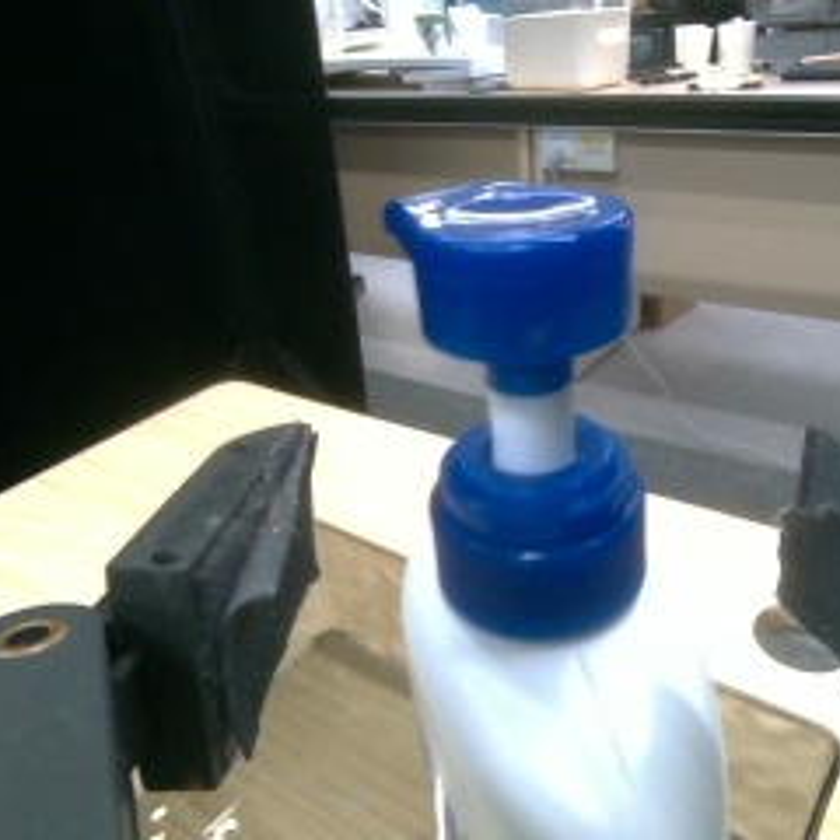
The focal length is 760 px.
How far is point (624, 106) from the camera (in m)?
1.013
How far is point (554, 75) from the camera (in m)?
1.531
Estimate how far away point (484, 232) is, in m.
0.100
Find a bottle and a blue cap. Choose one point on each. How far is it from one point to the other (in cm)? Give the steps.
Bottle: pixel (561, 691), depth ≈ 11.6 cm
Blue cap: pixel (516, 246), depth ≈ 9.5 cm
Offset in the image plane ≈ 6.3 cm
Depth offset = 11.6 - 9.5 = 2.1 cm
Distance = √(offset in the image plane² + depth offset²) = √(6.3² + 2.1²) = 6.6 cm
